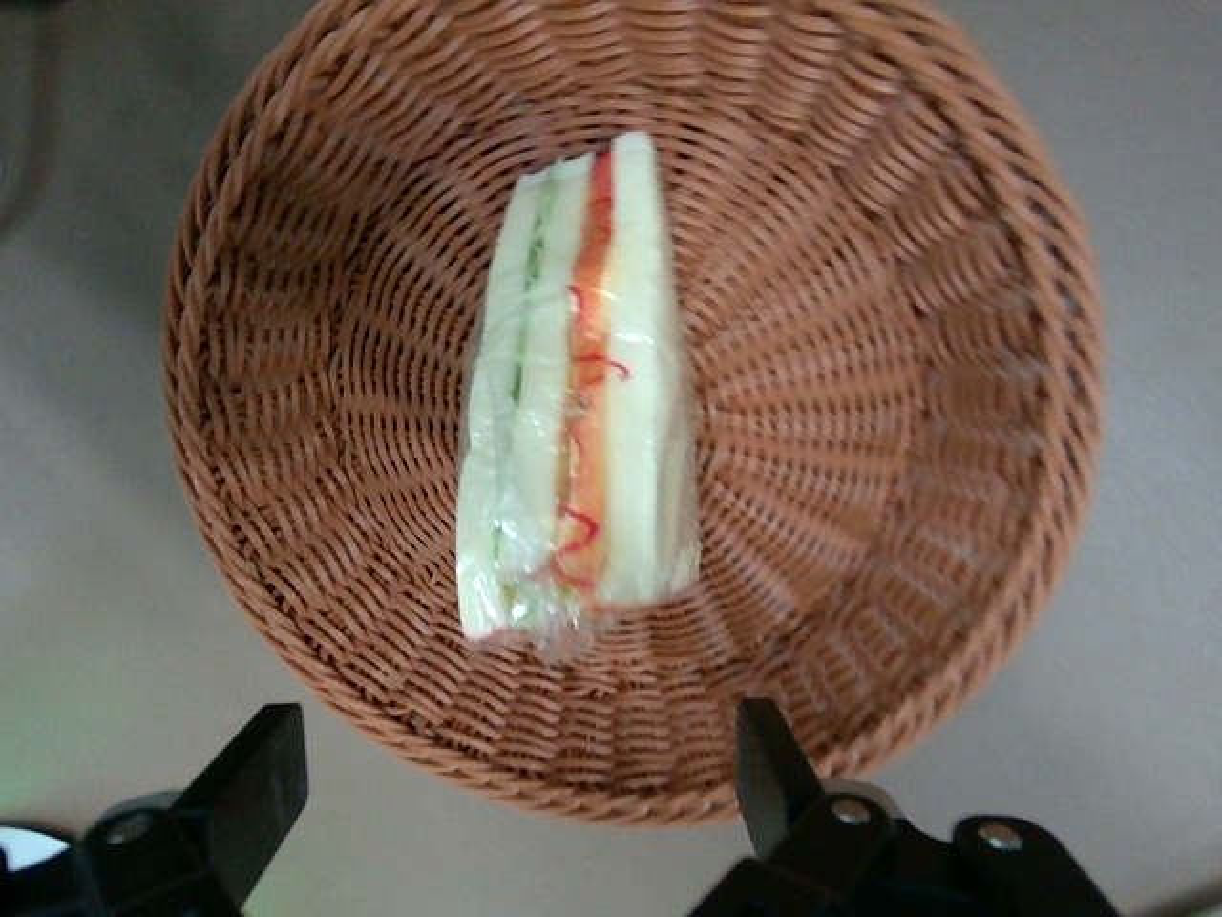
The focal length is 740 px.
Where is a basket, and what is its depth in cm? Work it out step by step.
Position in the image: (900, 383)
Endpoints: (168, 412), (1100, 412)
Size in pixels = 1100 - 168 = 932 px
True size ≈ 28.8 cm
Distance from the camera = focal length · true size / size in pixels = 740 · 28.8 / 932 = 22.9 cm
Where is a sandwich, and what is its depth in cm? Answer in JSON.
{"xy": [575, 394], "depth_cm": 18.2}
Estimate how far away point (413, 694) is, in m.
0.284
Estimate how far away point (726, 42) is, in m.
0.210
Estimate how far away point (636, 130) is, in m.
0.237
